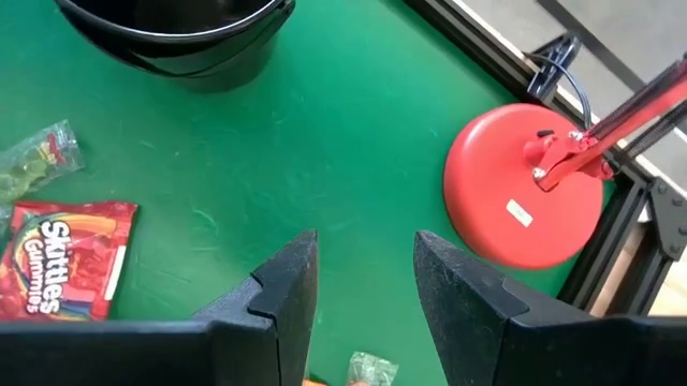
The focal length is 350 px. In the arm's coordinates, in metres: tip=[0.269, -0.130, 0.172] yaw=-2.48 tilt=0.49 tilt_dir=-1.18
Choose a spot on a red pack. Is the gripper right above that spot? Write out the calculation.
Red pack: at (62, 256)
Spot straight below the gripper: (324, 235)
Offset right in the image ≈ -0.183 m
Offset up in the image ≈ -0.015 m
Image right, in the arm's axes = (cos(yaw), sin(yaw)) = (cos(-2.48), sin(-2.48)) = (-0.789, -0.614)
Image up, in the arm's axes = (-sin(yaw), cos(yaw)) = (0.614, -0.789)
Move = offset right · image right + offset up · image up = -0.183 · (-0.789, -0.614) + (-0.015) · (0.614, -0.789) = (0.135, 0.124) m
New position = tip + move = (0.269, -0.130) + (0.135, 0.124) = (0.404, -0.006) m
Distance to move = √(0.135² + 0.124²) = 0.183 m
Lined up (within 0.02 m)? 0.183 ≥ 0.02, so no
